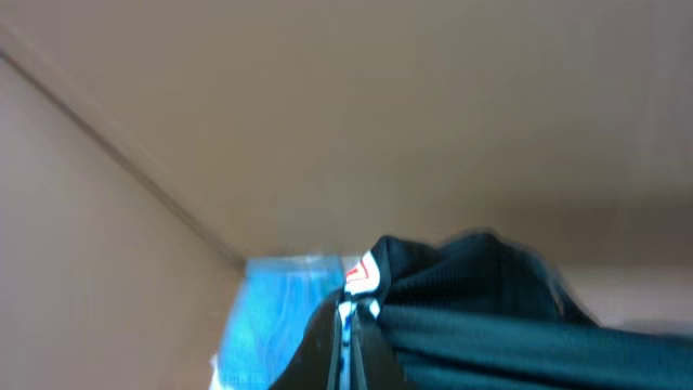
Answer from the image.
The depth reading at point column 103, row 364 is 599 mm.
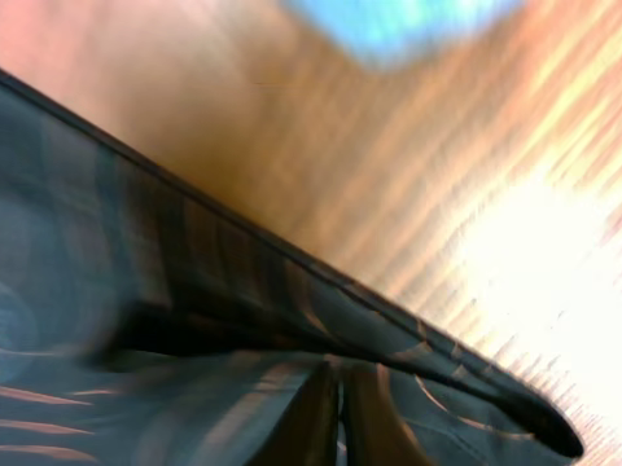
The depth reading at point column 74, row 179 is 110 mm.
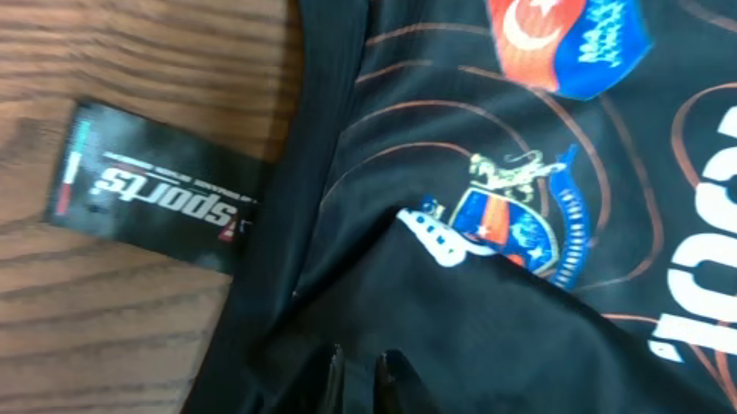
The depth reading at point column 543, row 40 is 122 mm.
